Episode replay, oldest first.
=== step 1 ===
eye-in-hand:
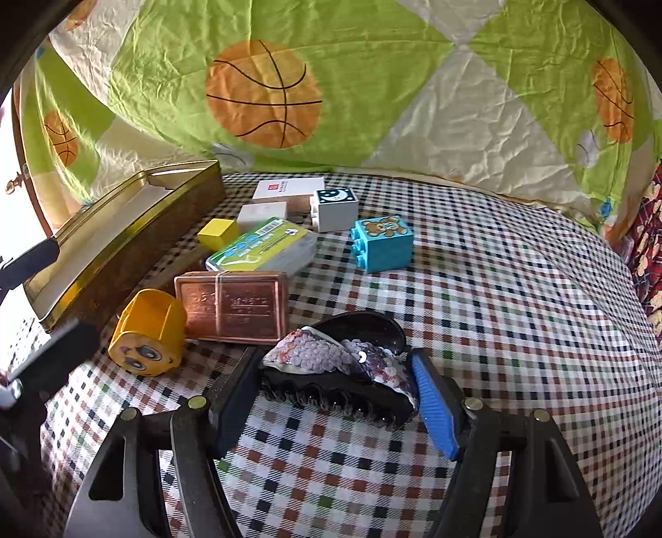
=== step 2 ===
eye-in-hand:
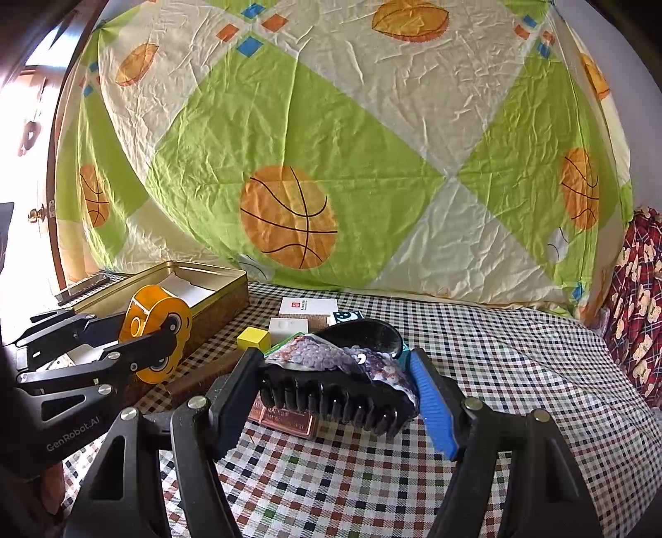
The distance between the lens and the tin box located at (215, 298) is 29 cm.
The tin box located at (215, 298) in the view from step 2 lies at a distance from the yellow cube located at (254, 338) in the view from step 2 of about 9 cm.
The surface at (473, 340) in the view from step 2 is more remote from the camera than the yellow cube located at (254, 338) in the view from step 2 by 5 cm.
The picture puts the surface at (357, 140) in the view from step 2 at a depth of 32 cm.
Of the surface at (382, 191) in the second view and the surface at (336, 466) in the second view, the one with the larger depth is the surface at (382, 191) in the second view.
